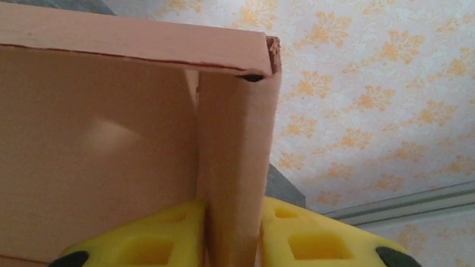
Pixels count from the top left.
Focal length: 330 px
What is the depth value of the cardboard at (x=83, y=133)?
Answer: 5 inches
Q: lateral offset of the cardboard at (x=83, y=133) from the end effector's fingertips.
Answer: Left: 2 inches
